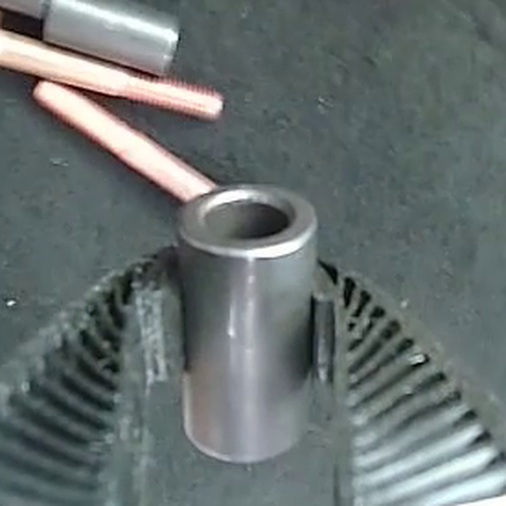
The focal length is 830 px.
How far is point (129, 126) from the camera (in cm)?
25.2
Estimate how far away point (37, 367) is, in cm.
10.0
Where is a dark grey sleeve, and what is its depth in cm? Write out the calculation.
Position in the image: (247, 352)
Edges: (245, 184), (255, 460)
Size in the image = sqrt((255 - 245)**2 + (460 - 184)**2) = 276 px
Physical size ~ 4.2 cm
Depth = focal length * physical size / size in the image = 830 * 4.2 / 276 = 12.6 cm
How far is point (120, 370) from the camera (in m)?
0.103
